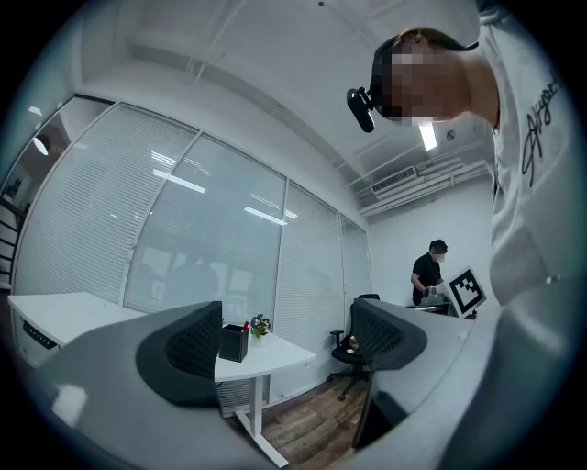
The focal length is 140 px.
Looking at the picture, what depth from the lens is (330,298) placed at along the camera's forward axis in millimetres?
1573

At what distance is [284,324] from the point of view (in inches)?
42.95

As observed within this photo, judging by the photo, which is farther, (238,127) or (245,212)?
(238,127)

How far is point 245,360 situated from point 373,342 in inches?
22.27

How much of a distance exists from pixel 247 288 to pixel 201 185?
88.7 centimetres

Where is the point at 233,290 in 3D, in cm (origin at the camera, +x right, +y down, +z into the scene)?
(-44.2, 40.7, 91.9)

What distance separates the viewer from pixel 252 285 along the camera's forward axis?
102.7 cm

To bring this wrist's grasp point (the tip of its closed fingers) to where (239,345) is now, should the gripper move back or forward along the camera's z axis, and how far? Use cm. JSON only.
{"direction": "forward", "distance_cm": 28.6}

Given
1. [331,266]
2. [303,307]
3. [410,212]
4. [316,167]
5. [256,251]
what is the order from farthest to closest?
[410,212] > [316,167] > [331,266] > [303,307] > [256,251]

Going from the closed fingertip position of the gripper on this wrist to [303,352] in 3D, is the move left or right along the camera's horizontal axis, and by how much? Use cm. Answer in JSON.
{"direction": "right", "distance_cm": 3.2}

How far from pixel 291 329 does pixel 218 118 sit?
2.306 metres

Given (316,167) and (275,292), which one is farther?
(316,167)

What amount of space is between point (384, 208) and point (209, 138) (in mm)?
3138

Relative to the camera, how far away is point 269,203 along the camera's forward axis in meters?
1.353

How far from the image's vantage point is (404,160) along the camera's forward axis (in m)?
2.158

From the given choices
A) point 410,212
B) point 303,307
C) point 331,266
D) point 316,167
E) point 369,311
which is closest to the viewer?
point 369,311

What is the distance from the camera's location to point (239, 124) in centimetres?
134.7

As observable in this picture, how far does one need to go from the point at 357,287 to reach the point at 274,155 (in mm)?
2301

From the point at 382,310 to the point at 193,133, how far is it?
5.524 feet

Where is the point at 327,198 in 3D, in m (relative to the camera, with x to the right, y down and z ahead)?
(0.533, -0.572, 2.134)

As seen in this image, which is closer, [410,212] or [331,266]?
[331,266]

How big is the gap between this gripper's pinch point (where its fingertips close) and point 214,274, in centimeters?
96.9

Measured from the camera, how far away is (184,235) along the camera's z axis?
79.9 cm

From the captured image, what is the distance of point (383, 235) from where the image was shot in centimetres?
275.5

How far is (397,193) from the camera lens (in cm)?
226.6

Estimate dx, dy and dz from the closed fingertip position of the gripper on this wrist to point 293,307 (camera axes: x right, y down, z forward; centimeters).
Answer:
(-2.0, 62.1, 109.2)

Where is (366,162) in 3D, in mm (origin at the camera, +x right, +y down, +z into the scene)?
(1439, -1453, 2403)
